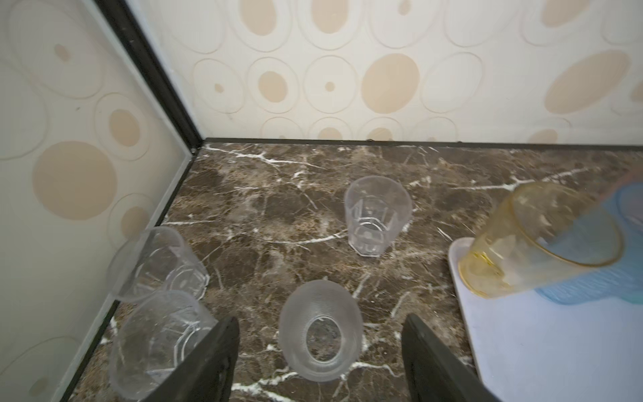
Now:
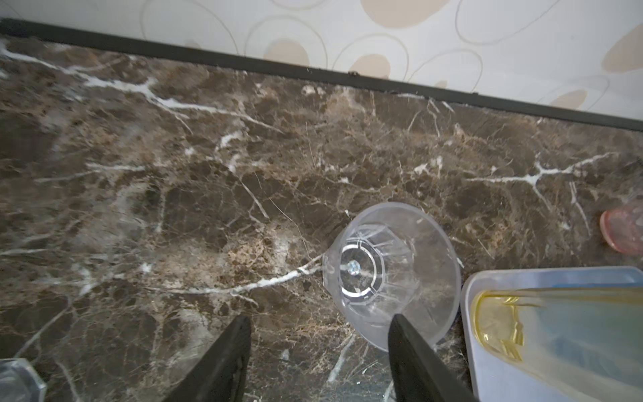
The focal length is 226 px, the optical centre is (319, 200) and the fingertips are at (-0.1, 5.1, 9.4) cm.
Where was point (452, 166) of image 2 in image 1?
[439, 181]
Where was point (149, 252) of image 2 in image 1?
[258, 223]
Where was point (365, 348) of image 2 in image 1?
[377, 282]
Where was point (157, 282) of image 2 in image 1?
[260, 236]
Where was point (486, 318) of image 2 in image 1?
[471, 272]
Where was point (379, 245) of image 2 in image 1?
[384, 222]
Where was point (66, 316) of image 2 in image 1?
[220, 248]
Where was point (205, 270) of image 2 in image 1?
[283, 233]
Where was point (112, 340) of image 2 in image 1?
[238, 261]
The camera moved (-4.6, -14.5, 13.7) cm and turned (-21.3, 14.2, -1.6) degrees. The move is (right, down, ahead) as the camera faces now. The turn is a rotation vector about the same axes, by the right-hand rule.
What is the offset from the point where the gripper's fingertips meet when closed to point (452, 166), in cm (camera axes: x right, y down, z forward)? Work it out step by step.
Same point in image 1: (439, 181)
Lens distortion: small
With the camera's turn undone = (439, 181) rotated by (21.3, -14.2, 1.6) degrees = (384, 98)
Shift in x = 384 - 452 = -68 px
Pixels from centre = 384 - 319 = 65 px
Depth = (focal length * move right - pixels from centre * move ahead) / shift = (226 * (-4.6) - 65 * 13.7) / (-68) = (-1039.6 - 890.5) / (-68) = -1930.1 / (-68) = 28.4 cm
Right of the camera ~ 16.8 cm
Down from the camera ~ -4.0 cm
Offset = (right, down, depth) - fingertips = (16.8, -4.0, 28.4) - (-0.1, 5.1, 9.4) = (16.9, -9.1, 19.0) cm
Would closing now pinch that exact spot? no
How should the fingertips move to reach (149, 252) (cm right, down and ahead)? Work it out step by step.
Same point in image 1: (258, 223)
Lens distortion: small
With the camera's turn undone = (258, 223) rotated by (21.3, -14.2, 1.6) degrees = (188, 132)
Shift in y = 132 - 252 = -120 px
Pixels from centre = 132 - 200 = -68 px
Depth = (focal length * move down - pixels from centre * move ahead) / shift = (226 * (-14.5) - (-68) * 13.7) / (-120) = (-3277 - (-931.6)) / (-120) = -2345.4 / (-120) = 19.5 cm
Right of the camera ~ -14.6 cm
Down from the camera ~ 4.2 cm
Offset = (right, down, depth) - fingertips = (-14.6, 4.2, 19.5) - (-0.1, 5.1, 9.4) = (-14.5, -0.9, 10.1) cm
Would closing now pinch that exact spot? no
